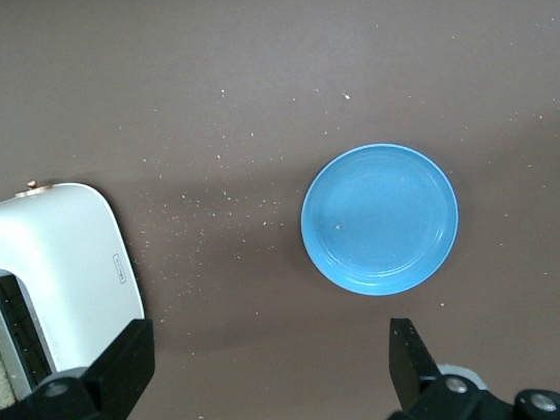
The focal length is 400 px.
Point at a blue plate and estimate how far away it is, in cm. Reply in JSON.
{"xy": [381, 207], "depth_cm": 52.0}
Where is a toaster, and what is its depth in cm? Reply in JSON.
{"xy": [50, 275], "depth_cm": 37.3}
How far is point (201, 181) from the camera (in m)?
0.518
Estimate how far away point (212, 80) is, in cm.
49.8
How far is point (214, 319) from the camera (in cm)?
55.0
